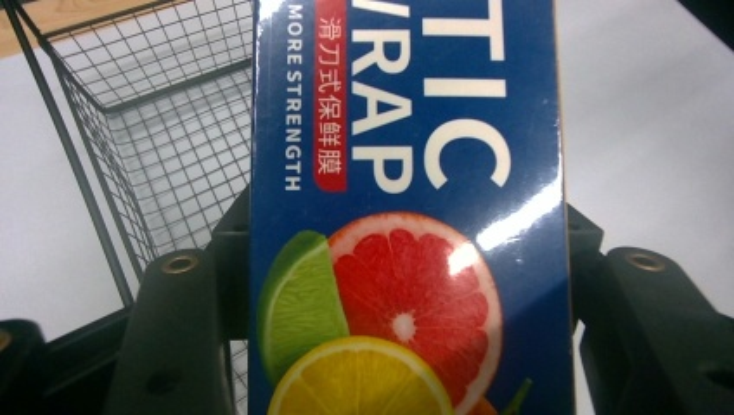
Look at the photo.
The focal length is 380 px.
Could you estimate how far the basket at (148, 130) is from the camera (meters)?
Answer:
0.294 meters
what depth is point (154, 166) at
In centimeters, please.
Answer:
28.5 centimeters
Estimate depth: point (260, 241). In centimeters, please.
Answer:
5.6 centimeters
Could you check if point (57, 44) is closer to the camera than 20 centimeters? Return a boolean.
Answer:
false
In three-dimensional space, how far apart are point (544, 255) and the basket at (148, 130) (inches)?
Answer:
12.5 inches
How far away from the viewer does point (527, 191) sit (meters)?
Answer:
0.062 meters
